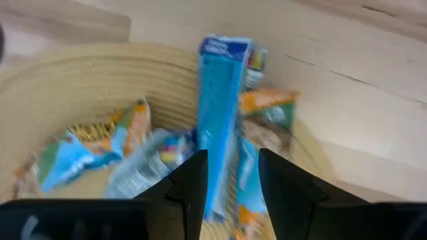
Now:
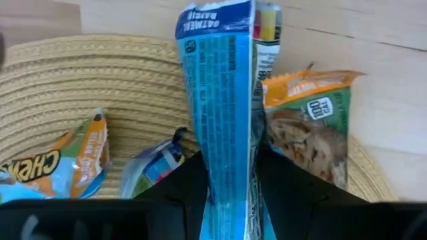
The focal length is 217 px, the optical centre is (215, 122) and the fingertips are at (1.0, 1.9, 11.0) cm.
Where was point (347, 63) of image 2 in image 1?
[308, 81]
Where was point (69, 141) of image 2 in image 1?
[121, 116]
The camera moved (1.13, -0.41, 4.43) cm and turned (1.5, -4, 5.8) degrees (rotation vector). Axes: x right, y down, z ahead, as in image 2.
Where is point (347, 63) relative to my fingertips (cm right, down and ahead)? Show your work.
Match in image 1: (308, 81)
Lens distortion: small
Corrected for the turn = (308, 81) rotated by (-1.5, 4, -5.8) degrees = (321, 75)
Parallax in x = 321 - 347 = -26 px
Pixels from centre = 321 - 215 = 106 px
Depth = (focal length * move right - pixels from centre * move ahead) / parallax = (217 * 1.13 - 106 * 4.43) / (-26) = (245.21 - 469.58) / (-26) = -224.37 / (-26) = 8.6 cm
Right of the camera = (x - centre x) * depth / focal length = (347 - 215) * 8.6 / 217 = 5.2 cm
Down from the camera = (y - centre y) * depth / focal length = (63 - 122) * 8.6 / 217 = -2.3 cm
Offset = (right, down, depth) - fingertips = (5.2, -2.3, 8.6) - (1.0, 1.9, 11.0) = (4.2, -4.2, -2.4) cm
If I closed now, would that point be between the fingertips? no
